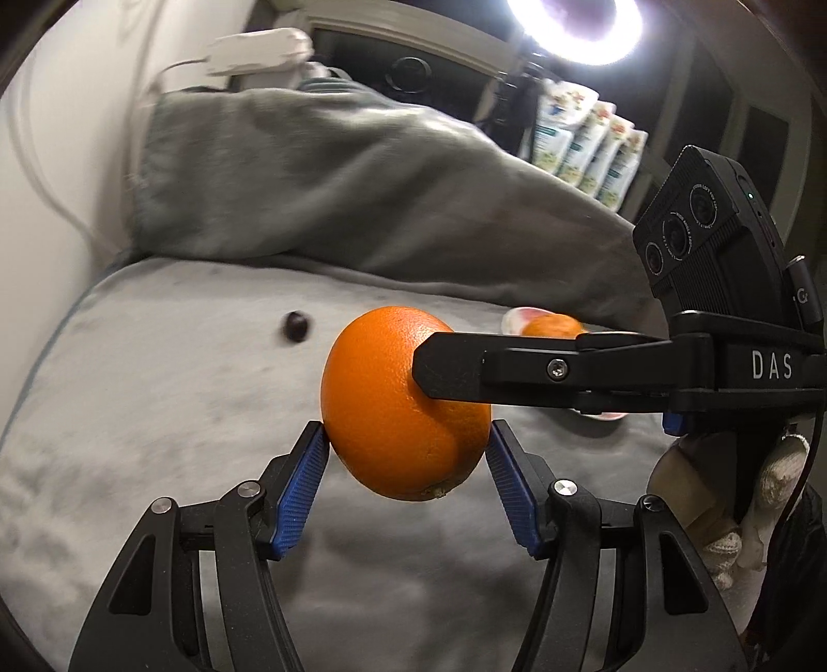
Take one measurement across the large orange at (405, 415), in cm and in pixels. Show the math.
Real span ≈ 7.0 cm
Edges: (356, 318), (445, 494)
Span in the image = √((445 − 356)² + (494 − 318)²) = 197 px
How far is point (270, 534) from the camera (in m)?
0.062
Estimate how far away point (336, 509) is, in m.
0.159
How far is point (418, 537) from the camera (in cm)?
15.8
